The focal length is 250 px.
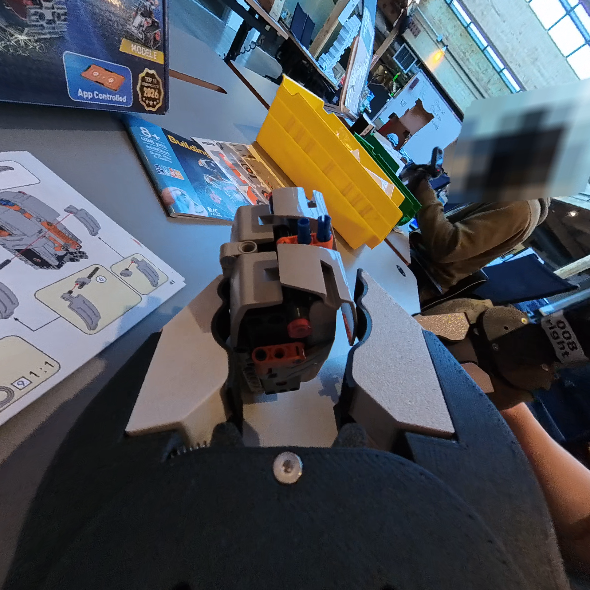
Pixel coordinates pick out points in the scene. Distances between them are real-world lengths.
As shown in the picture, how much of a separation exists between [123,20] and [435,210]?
1023 millimetres

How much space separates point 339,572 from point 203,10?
586.2 cm

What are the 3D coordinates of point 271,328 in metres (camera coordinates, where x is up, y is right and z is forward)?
(-0.012, -0.009, 0.092)

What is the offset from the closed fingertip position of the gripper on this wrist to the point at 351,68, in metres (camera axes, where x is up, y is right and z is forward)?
(0.869, 0.219, 0.811)

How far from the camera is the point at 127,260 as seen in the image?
6.45 inches

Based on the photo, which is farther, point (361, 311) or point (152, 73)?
point (152, 73)

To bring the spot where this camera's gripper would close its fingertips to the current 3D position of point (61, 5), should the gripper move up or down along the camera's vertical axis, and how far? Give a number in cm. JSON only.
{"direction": "up", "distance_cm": 15.9}

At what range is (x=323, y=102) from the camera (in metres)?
0.530

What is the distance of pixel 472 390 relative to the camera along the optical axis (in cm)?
6.9

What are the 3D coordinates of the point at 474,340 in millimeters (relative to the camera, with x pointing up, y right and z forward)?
(-41, 166, 228)

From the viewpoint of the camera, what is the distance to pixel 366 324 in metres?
0.095

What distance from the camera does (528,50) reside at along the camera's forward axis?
14.094 feet

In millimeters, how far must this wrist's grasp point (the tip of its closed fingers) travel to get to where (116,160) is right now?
185

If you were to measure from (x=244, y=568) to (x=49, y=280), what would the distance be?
0.159 meters

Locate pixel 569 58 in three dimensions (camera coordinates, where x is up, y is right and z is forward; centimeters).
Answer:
(407.0, 473.2, 426.6)

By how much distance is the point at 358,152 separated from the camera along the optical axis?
1.724ft

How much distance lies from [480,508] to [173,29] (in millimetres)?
741

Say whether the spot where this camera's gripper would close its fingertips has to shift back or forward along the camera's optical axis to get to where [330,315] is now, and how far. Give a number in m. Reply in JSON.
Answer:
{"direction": "back", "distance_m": 0.059}

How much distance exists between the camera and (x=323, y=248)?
0.311 feet

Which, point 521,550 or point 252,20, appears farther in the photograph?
point 252,20

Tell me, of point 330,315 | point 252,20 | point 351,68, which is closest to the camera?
point 330,315

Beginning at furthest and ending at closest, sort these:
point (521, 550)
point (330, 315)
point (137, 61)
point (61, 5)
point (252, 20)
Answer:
point (252, 20) > point (137, 61) > point (61, 5) > point (330, 315) > point (521, 550)

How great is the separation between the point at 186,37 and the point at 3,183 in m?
0.574

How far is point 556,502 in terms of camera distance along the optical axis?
0.270m

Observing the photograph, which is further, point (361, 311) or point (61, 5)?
point (61, 5)

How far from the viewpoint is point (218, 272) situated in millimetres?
213

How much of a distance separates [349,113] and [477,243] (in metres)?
0.781
